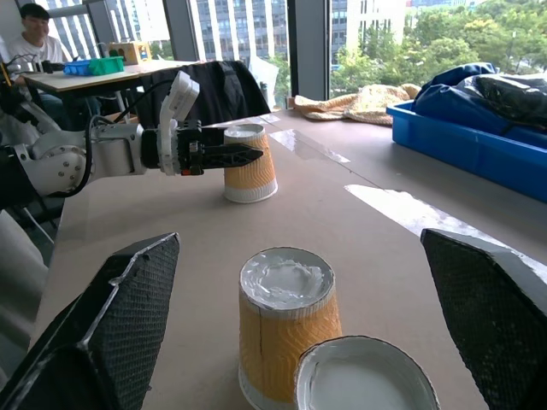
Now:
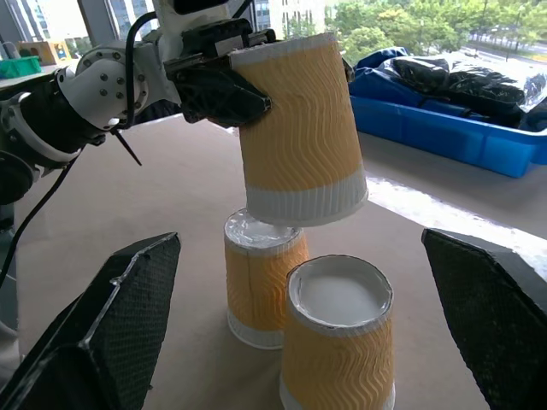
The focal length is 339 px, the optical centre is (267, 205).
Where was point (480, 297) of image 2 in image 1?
on the gripper
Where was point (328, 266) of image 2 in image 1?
[356, 350]
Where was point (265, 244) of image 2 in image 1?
[283, 304]
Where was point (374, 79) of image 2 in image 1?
[451, 99]
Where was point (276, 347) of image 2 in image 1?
out of view
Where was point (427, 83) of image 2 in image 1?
[517, 107]
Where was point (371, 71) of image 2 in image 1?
[448, 89]
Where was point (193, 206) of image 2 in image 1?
[230, 224]
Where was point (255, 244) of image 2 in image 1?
[272, 302]
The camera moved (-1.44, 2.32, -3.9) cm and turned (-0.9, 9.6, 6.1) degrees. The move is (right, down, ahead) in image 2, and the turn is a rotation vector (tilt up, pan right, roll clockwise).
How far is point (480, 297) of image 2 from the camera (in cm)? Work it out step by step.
Same point in image 1: it moves with the camera, so can't triangulate
Depth by eye: about 7.3 cm
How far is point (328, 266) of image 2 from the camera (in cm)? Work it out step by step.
Same point in image 1: (356, 350)
Lens distortion: small
Corrected for the turn = (356, 350) rotated by (0.9, -9.6, -6.1) degrees = (311, 332)
Disparity in y = 332 - 266 = 66 px
Pixels from centre = 332 - 205 = 127 px
Depth = (focal length * move down - pixels from centre * move ahead) / disparity = (339 * 2.32 - 127 * (-3.9)) / 66 = (786.48 - (-495.3)) / 66 = 1281.78 / 66 = 19.4 cm
